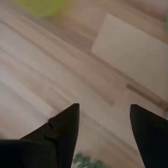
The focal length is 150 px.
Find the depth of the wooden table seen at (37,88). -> The distance from the camera to the wooden table seen at (37,88) comes out to 0.217 metres.
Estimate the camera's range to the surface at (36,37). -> The surface at (36,37) is at a depth of 0.192 metres.
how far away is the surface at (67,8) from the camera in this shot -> The surface at (67,8) appears at a camera distance of 0.161 metres.
